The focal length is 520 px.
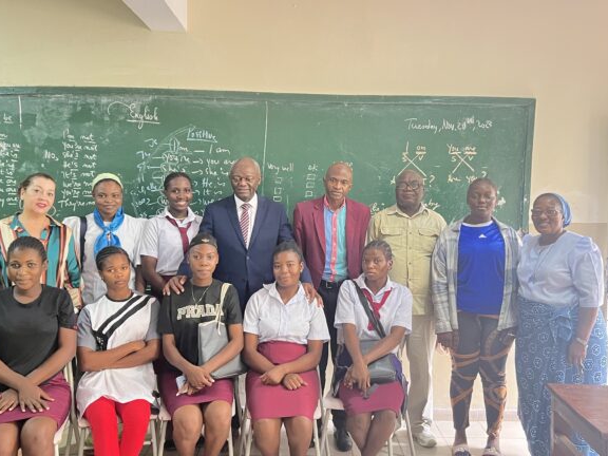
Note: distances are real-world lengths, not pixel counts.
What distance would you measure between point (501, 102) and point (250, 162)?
5.93ft

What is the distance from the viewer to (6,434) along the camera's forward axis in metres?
2.15

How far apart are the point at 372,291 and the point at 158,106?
190cm

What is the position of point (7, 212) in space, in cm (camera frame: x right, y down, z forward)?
(-198, -10, 348)

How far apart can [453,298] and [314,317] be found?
32.3 inches

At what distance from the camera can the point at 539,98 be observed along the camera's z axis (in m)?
3.49

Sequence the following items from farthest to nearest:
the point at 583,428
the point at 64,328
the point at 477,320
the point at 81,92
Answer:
1. the point at 81,92
2. the point at 477,320
3. the point at 64,328
4. the point at 583,428

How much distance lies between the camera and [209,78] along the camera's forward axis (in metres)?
3.46

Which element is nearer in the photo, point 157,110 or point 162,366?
point 162,366

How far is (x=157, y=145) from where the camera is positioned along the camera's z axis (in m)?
3.45

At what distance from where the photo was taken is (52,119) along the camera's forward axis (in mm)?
3438

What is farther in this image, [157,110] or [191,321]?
[157,110]

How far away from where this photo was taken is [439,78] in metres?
3.47

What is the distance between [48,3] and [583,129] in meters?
3.70

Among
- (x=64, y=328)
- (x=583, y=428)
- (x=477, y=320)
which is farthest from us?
(x=477, y=320)

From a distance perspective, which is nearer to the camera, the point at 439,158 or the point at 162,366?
the point at 162,366

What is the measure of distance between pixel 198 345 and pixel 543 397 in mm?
1810

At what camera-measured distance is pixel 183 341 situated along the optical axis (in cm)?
248

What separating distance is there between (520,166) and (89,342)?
9.39 ft

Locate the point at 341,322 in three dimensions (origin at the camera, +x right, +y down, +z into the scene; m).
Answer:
(0.19, 0.49, 2.66)

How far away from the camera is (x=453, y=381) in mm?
2929

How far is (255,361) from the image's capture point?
98.3 inches

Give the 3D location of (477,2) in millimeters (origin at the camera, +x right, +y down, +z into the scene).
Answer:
(1168, -1516, 3452)
